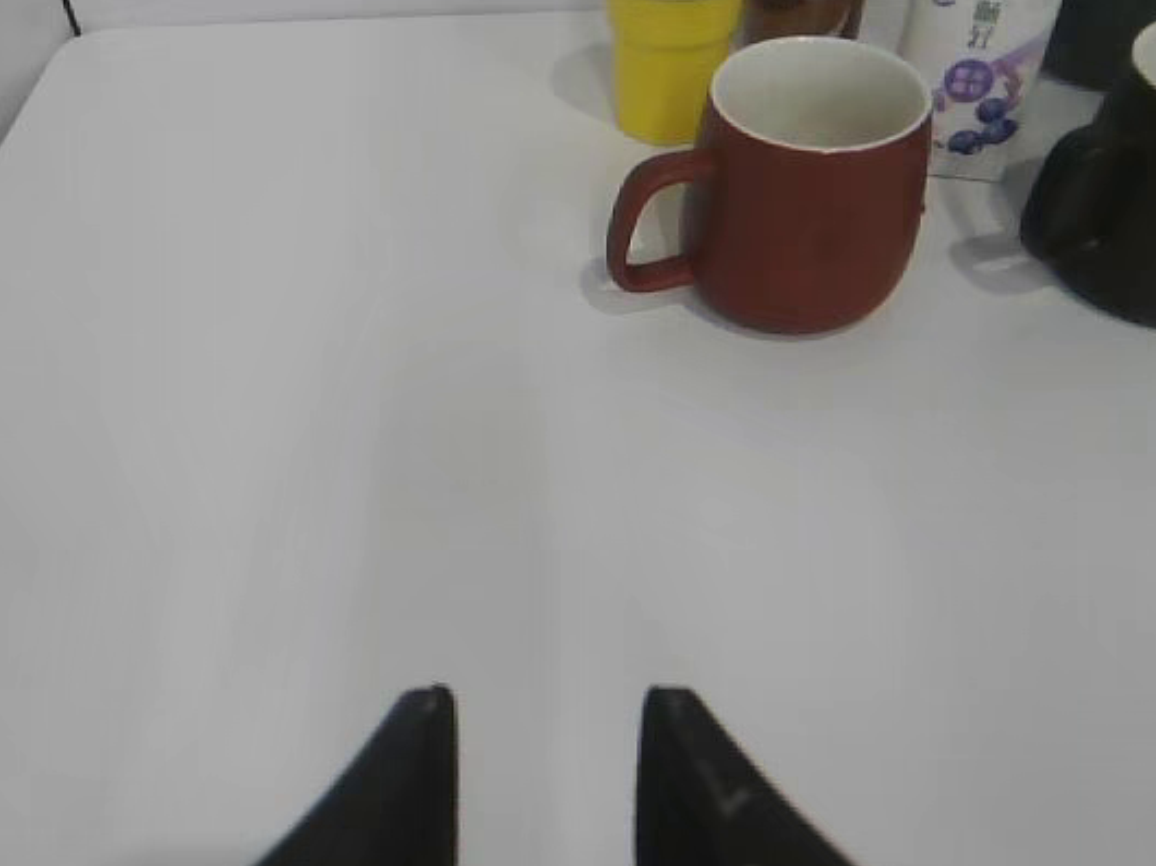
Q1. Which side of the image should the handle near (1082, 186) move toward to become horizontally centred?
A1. left

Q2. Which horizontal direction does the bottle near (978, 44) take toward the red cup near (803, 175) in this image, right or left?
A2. left

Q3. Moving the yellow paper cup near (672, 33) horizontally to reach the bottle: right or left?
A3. right

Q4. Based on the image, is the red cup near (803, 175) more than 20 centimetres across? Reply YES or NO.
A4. NO

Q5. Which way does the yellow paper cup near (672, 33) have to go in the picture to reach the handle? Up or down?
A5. down

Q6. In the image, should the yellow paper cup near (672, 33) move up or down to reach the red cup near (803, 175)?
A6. down

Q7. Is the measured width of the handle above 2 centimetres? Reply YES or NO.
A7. YES

